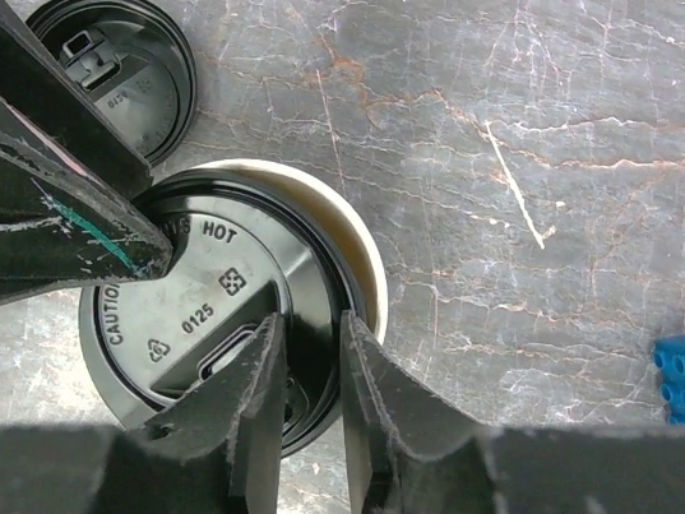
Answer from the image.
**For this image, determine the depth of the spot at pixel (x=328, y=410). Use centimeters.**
That's 15.3 centimeters.

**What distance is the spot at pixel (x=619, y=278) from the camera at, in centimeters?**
Looks like 28.0 centimeters.

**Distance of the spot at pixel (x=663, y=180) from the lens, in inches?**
11.1 inches.

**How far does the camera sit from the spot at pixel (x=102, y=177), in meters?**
The camera is 0.163 meters from the spot at pixel (x=102, y=177).

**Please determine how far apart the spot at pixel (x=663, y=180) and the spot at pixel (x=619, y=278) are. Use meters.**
I get 0.054 meters.

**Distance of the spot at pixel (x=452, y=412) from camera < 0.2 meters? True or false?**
True.

